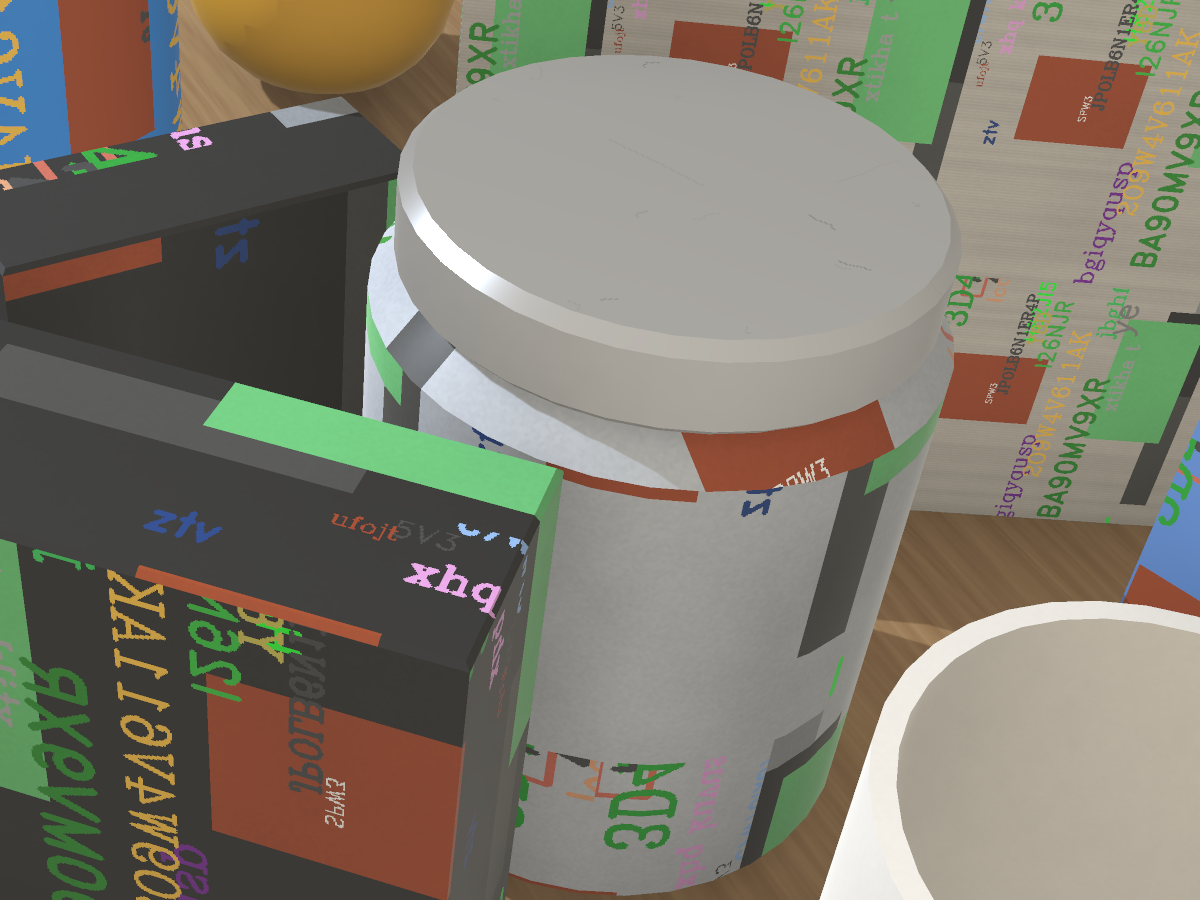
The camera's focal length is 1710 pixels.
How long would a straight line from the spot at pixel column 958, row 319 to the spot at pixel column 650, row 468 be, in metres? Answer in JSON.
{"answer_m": 0.133}
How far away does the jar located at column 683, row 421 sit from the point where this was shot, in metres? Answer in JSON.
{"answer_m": 0.216}
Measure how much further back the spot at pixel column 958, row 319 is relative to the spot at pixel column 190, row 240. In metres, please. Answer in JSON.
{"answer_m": 0.061}
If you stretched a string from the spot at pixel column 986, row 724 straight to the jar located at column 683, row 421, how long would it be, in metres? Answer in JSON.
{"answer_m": 0.053}
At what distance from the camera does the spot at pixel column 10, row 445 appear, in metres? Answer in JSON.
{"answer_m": 0.207}
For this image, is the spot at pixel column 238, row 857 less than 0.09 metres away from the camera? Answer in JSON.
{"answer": false}
